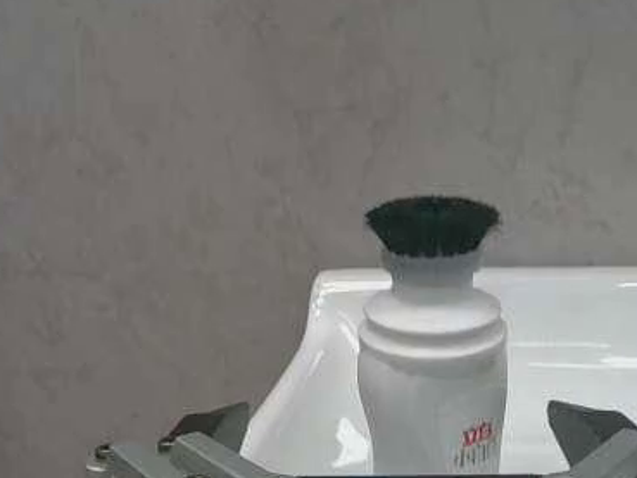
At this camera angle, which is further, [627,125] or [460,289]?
[627,125]

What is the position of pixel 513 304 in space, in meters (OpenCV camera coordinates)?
(0.112, 0.038, 0.384)

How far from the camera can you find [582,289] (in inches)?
14.92

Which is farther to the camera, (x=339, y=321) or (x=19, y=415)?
(x=19, y=415)

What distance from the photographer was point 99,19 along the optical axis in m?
0.43

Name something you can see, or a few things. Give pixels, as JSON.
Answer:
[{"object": "white bottle", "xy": [432, 378]}]

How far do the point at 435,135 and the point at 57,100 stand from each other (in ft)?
0.80

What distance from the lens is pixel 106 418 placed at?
0.51 metres

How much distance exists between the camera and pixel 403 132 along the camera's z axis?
15.81 inches

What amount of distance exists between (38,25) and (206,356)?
0.24 m

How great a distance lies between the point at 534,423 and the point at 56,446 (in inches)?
14.45

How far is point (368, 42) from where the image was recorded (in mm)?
395

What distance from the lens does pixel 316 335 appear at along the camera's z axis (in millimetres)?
374

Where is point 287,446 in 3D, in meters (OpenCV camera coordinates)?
(-0.013, 0.089, 0.292)

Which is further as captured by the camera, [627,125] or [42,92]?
[42,92]

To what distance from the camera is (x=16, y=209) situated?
480 mm

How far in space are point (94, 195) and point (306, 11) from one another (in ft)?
0.61

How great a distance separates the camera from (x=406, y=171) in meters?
0.41
